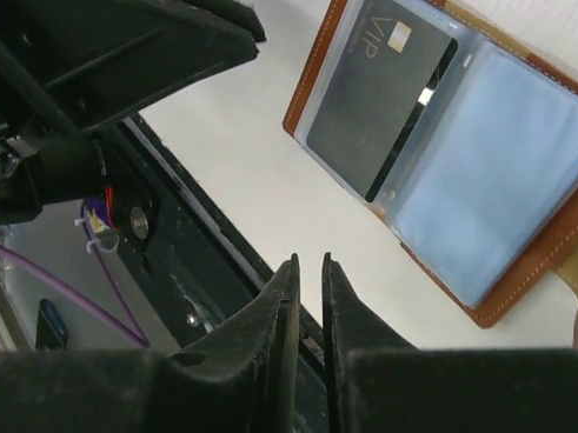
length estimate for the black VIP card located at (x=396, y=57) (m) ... 0.084
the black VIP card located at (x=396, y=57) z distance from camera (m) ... 0.205
